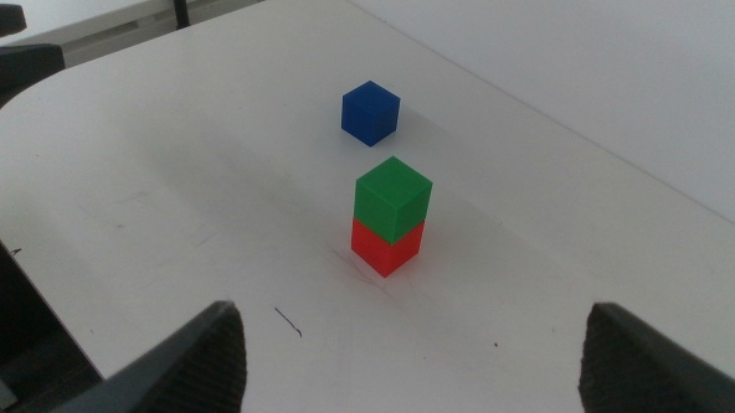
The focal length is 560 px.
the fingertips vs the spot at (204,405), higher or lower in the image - higher
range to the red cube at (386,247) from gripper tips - 415 millimeters
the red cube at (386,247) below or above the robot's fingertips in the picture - above
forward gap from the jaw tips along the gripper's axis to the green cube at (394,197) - 363 millimeters
